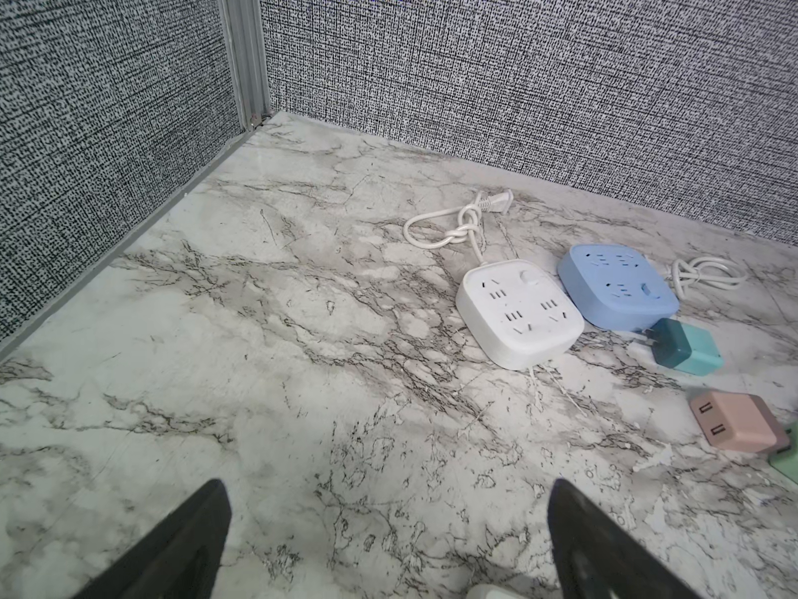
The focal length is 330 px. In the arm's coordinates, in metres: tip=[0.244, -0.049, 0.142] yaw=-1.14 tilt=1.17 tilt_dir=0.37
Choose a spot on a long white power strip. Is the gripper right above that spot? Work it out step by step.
Long white power strip: at (521, 317)
Spot straight below the gripper: (348, 560)
Offset right in the image ≈ 0.144 m
Offset up in the image ≈ 0.165 m
Image right, in the arm's axes = (cos(yaw), sin(yaw)) = (cos(-1.14), sin(-1.14)) = (0.418, -0.909)
Image up, in the arm's axes = (-sin(yaw), cos(yaw)) = (0.909, 0.418)
Move = offset right × image right + offset up × image up = 0.144 × (0.418, -0.909) + 0.165 × (0.909, 0.418) = (0.210, -0.062) m
Target = tip + move = (0.244, -0.049) + (0.210, -0.062) = (0.454, -0.111) m
Length of the move = √(0.210² + (-0.062)²) = 0.219 m
Lined up (within 0.02 m)? 0.219 ≥ 0.02, so no
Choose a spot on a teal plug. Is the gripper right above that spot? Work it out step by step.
Teal plug: at (685, 346)
Spot straight below the gripper: (348, 560)
Offset right in the image ≈ 0.303 m
Offset up in the image ≈ 0.151 m
Image right, in the arm's axes = (cos(yaw), sin(yaw)) = (cos(-1.14), sin(-1.14)) = (0.418, -0.909)
Image up, in the arm's axes = (-sin(yaw), cos(yaw)) = (0.909, 0.418)
Move = offset right × image right + offset up × image up = 0.303 × (0.418, -0.909) + 0.151 × (0.909, 0.418) = (0.264, -0.212) m
Target = tip + move = (0.244, -0.049) + (0.264, -0.212) = (0.508, -0.261) m
Length of the move = √(0.264² + (-0.212)²) = 0.339 m
Lined up (within 0.02 m)? 0.339 ≥ 0.02, so no
